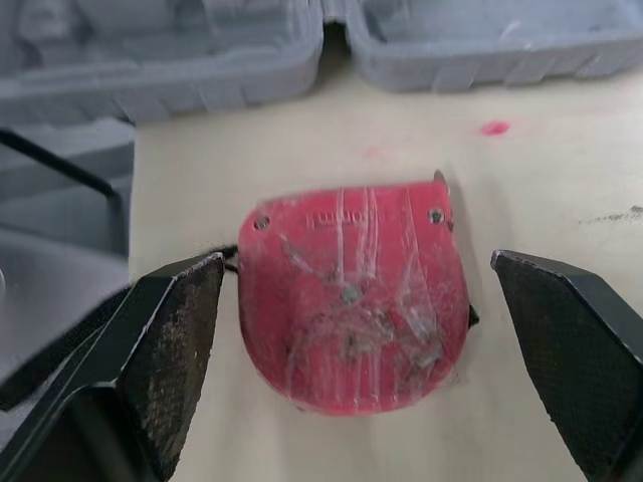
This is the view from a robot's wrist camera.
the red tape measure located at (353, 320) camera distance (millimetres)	92
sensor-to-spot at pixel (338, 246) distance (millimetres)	99
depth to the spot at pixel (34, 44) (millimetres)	143
